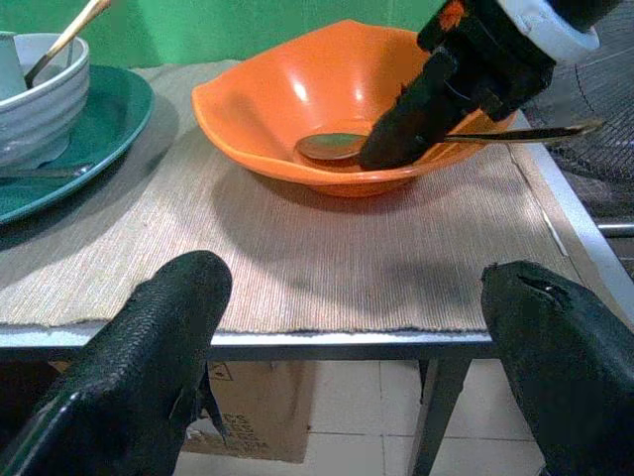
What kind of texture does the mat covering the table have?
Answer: The mat has a woven texture with fine ribbed lines.
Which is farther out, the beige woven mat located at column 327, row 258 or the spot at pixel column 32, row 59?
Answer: That would be the spot at pixel column 32, row 59.
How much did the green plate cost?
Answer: Can't tell from the photo.
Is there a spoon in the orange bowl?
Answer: Yes, a spoon is resting in the orange bowl.
